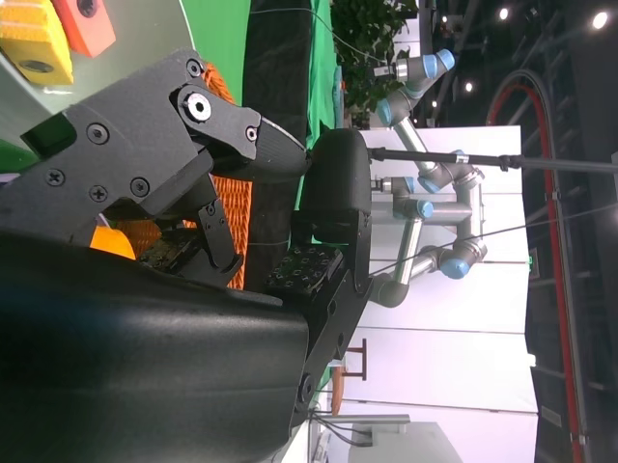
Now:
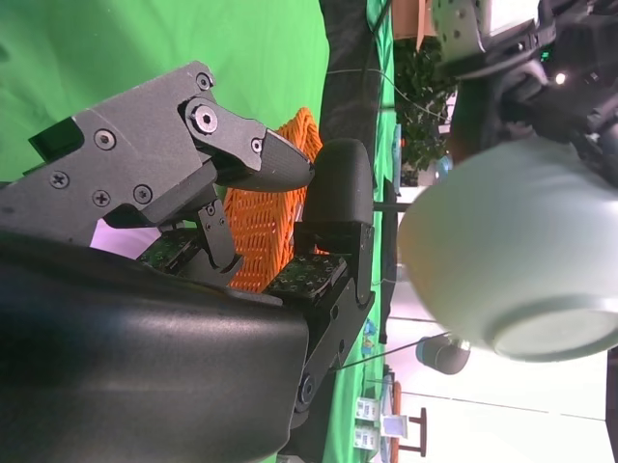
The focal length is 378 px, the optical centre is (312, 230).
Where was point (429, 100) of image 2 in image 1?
[375, 38]
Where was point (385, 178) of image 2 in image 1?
[322, 124]
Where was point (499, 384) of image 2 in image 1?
[434, 312]
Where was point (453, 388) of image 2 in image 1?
[393, 318]
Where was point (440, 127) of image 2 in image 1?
[376, 70]
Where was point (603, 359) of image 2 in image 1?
[520, 284]
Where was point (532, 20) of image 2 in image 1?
out of view
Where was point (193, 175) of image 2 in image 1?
on the gripper
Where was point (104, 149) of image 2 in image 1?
on the gripper
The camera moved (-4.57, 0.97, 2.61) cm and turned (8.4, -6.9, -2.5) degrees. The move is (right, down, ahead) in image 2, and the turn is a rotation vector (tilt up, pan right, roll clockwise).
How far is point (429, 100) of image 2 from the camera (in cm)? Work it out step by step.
In image 1: (375, 38)
Lens distortion: small
With the camera's turn undone = (375, 38) rotated by (-8.4, 6.9, 2.5) degrees = (425, 103)
Parallax in x = 425 - 429 = -4 px, too small to triangulate
Depth by eye: about 415.7 cm
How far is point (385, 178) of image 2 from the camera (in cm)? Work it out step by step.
In image 1: (322, 124)
Lens distortion: small
With the camera's turn undone = (322, 124) rotated by (-8.4, 6.9, 2.5) degrees = (370, 183)
Parallax in x = 370 - 385 = -15 px
Pixels from centre = 370 - 312 = 58 px
Depth = (focal length * move right - pixels from centre * move ahead) / parallax = (378 * (-4.57) - 58 * 2.61) / (-15) = (-1727.46 - 151.38) / (-15) = -1878.84 / (-15) = 125.3 cm
